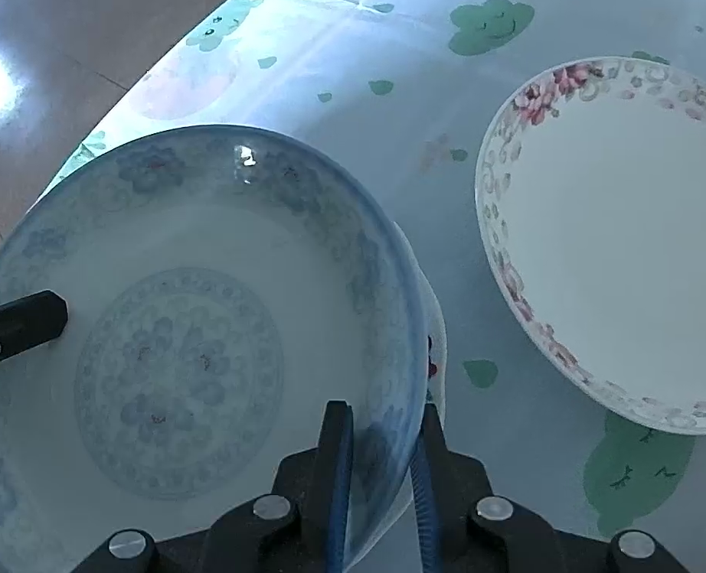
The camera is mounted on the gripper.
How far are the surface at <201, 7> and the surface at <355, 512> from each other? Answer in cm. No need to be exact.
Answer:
215 centimetres
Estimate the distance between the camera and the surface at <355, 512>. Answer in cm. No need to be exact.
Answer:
11 centimetres
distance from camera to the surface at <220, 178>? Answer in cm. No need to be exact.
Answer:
17 centimetres
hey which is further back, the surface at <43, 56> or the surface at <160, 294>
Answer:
the surface at <43, 56>
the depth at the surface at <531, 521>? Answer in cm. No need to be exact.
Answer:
7 centimetres
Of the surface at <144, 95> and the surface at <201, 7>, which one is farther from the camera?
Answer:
the surface at <201, 7>
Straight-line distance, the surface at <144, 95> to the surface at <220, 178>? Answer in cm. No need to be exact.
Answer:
17 centimetres
